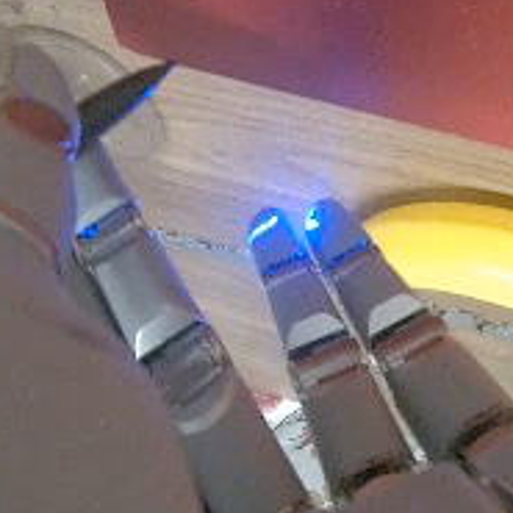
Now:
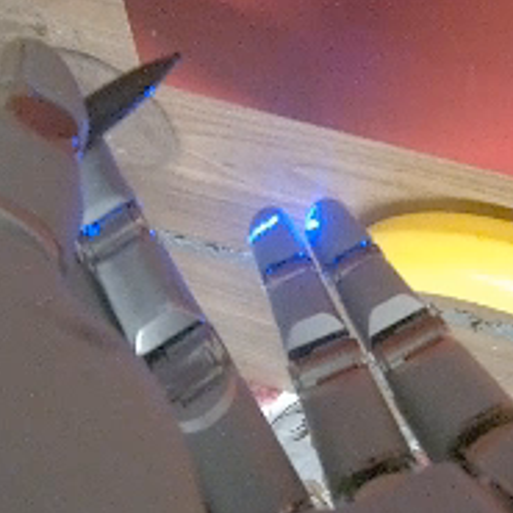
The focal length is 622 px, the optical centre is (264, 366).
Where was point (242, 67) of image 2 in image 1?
[223, 32]
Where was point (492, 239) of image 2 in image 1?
[498, 230]
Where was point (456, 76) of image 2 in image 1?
[455, 34]
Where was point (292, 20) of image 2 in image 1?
out of view
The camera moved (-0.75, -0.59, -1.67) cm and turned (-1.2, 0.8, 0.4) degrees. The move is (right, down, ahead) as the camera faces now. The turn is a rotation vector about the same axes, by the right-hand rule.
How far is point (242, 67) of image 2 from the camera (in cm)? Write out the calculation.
In image 1: (223, 32)
Lens distortion: small, but non-square pixels can throw off triangulation
Depth ≈ 18.6 cm
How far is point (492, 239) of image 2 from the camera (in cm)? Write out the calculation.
In image 1: (498, 230)
Lens distortion: small, but non-square pixels can throw off triangulation
Depth ≈ 26.1 cm
